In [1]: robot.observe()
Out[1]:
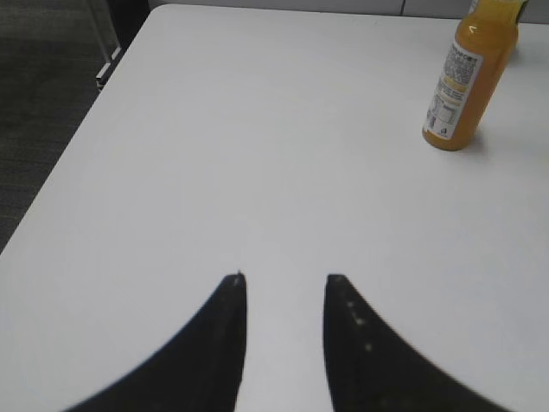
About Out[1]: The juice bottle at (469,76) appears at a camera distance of 39.9 centimetres.
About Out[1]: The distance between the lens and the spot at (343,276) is 38.2 centimetres.
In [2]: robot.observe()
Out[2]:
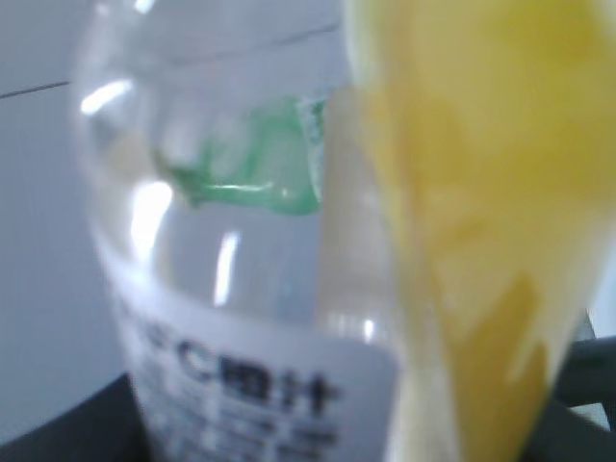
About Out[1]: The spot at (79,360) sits 34.8 centimetres from the camera.
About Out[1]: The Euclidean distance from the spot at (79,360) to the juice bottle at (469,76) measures 42.3 centimetres.
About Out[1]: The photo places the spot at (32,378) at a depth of 34.1 centimetres.
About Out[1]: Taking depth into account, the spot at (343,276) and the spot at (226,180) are 16.6 centimetres apart.
